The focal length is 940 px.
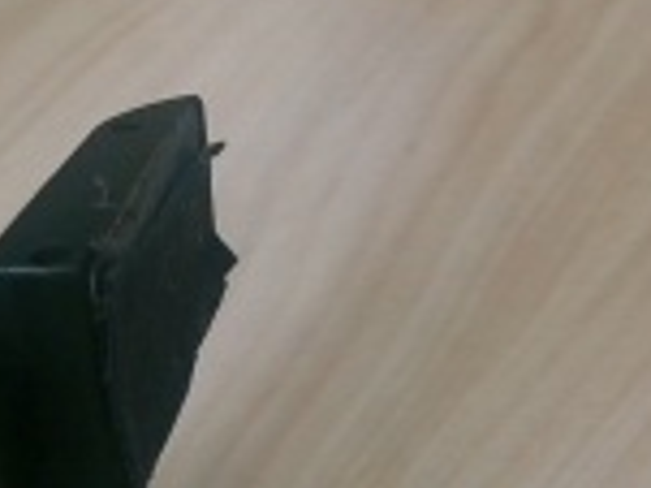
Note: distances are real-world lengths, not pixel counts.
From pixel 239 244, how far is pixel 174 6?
9.2 centimetres

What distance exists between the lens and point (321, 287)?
0.912 feet

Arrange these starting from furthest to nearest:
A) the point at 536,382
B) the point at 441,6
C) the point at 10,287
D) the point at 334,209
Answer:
the point at 441,6 > the point at 334,209 > the point at 536,382 > the point at 10,287

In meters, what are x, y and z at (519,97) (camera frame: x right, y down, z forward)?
(0.065, -0.049, 0.307)

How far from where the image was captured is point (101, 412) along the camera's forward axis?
7.9 centimetres

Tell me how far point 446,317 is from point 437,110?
0.072 m

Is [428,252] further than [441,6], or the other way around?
[441,6]

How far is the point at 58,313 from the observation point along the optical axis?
0.248ft

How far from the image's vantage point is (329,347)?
270 mm

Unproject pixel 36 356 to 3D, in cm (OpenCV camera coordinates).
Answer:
(-2.3, 0.9, 7.7)

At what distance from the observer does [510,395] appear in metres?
0.265

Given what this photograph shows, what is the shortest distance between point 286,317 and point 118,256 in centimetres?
19.7

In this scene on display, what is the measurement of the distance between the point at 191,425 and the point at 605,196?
14.3cm

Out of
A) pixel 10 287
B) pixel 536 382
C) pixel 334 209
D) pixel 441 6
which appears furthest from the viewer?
pixel 441 6

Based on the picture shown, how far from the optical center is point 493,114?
0.304 metres

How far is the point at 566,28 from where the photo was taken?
31.9 cm

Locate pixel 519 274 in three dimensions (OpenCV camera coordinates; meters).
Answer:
(0.059, 0.009, 0.280)

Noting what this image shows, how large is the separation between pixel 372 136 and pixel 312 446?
100 millimetres

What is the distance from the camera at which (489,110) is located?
0.304 m

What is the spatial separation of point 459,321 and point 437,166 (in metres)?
0.052

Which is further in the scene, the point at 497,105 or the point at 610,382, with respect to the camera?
the point at 497,105

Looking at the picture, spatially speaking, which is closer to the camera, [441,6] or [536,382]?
[536,382]

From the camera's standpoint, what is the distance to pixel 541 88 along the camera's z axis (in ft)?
1.012
